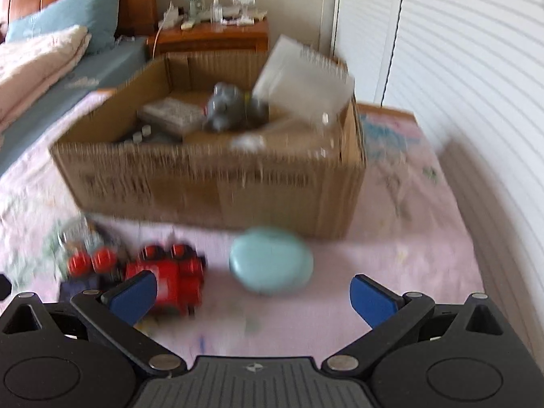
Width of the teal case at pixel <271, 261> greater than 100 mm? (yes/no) No.
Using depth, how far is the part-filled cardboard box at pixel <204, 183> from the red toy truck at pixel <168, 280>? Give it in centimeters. The distance is about 7.0 cm.
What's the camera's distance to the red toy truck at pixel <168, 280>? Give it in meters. Its depth is about 0.179 m.
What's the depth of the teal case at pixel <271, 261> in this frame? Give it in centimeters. Approximately 19.9 cm.
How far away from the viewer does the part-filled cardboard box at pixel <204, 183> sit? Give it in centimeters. Estimated at 20.5 cm.
